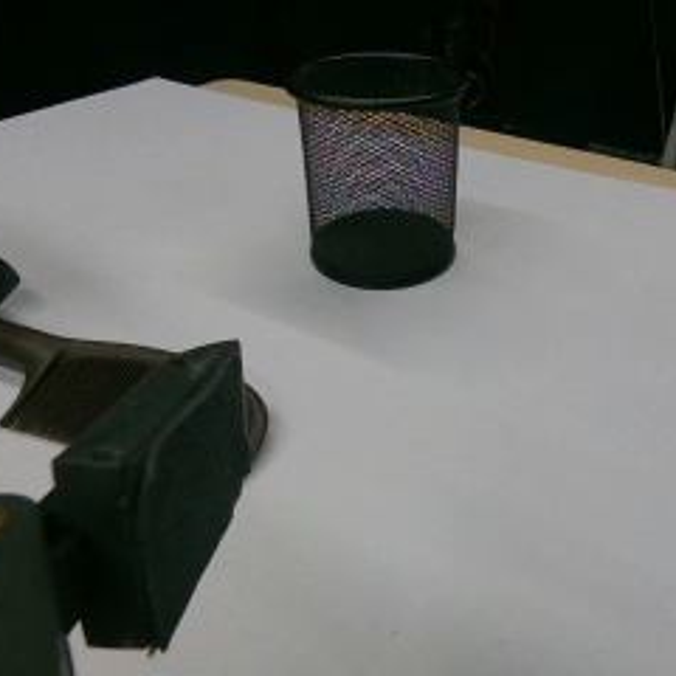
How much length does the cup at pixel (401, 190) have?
Roughly 12 centimeters at its longest.

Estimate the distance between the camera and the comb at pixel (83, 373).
Roughly 26 centimeters from the viewpoint.

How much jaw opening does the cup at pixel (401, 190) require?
7 centimeters or so.

